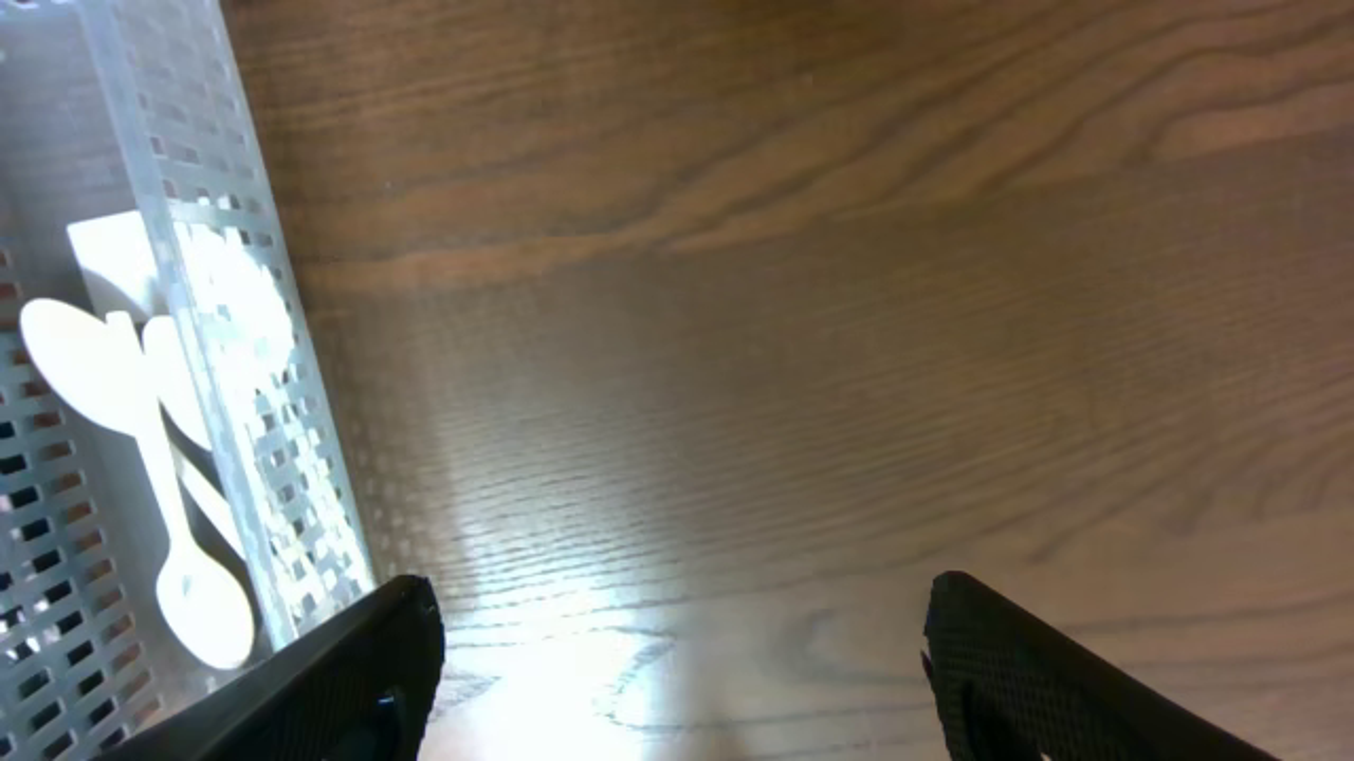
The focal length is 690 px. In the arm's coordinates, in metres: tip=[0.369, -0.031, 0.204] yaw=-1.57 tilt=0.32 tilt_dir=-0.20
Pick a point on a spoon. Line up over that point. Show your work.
Spoon: pixel (81, 349)
Where the gripper would land: (641, 398)
Offset right in the image: about -0.228 m
Offset up in the image: about 0.022 m
Image right, in the arm's axes = (cos(yaw), sin(yaw)) = (cos(-1.57), sin(-1.57)) = (0.001, -1.000)
Image up, in the arm's axes = (-sin(yaw), cos(yaw)) = (1.000, 0.001)
Move = offset right * image right + offset up * image up = -0.228 * (0.001, -1.000) + 0.022 * (1.000, 0.001) = (0.022, 0.228) m
Target = tip + move = (0.369, -0.031) + (0.022, 0.228) = (0.391, 0.197) m
Length of the move = sqrt(0.022^2 + 0.228^2) = 0.229 m
Already lined up (within 0.02 m)? 0.229 >= 0.02, so no
